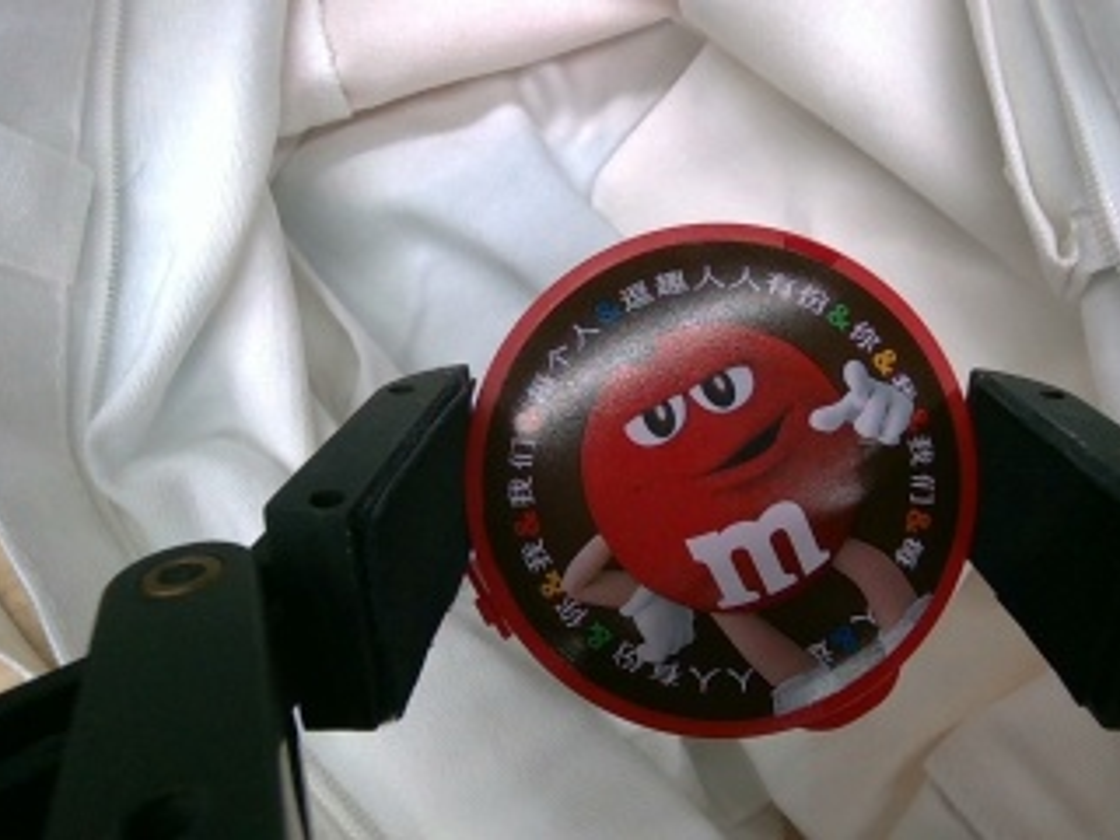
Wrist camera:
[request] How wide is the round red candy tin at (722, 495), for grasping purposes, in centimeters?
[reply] 5.8 cm
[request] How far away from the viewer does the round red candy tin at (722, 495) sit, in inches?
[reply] 3.4 in
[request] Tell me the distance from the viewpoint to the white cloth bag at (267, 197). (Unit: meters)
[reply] 0.174 m
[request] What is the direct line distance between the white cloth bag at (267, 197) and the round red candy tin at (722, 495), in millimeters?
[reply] 145 mm
